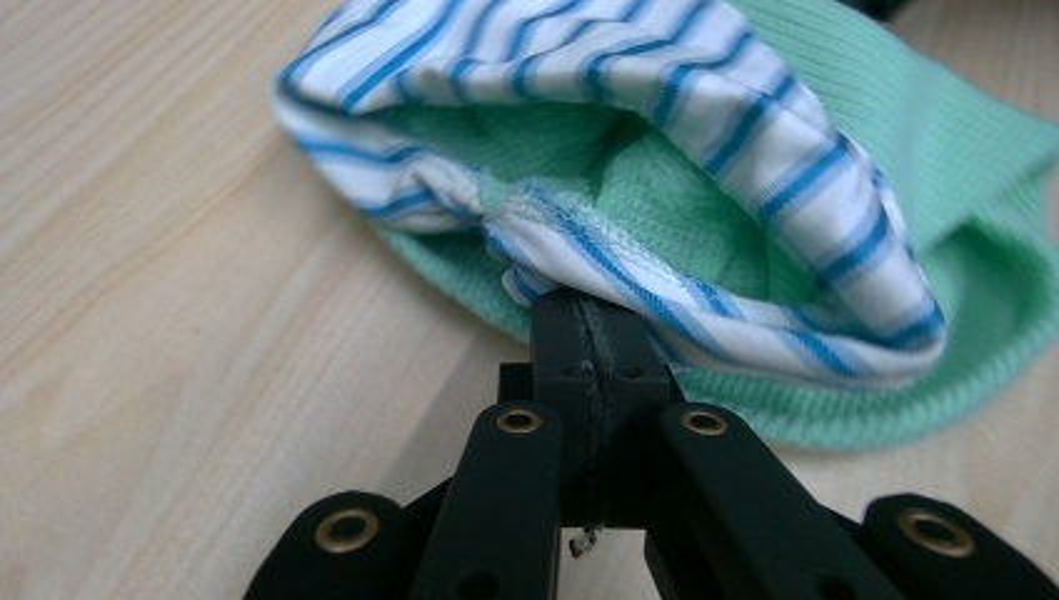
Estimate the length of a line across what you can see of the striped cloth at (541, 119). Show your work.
Actual size ≈ 12.1 cm
Edge pixels: (319, 30), (919, 272)
Apparent size = √((919 - 319)² + (272 - 30)²) = 647 px
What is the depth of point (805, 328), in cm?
8.7
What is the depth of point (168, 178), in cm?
13.7
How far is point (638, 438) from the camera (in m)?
0.08
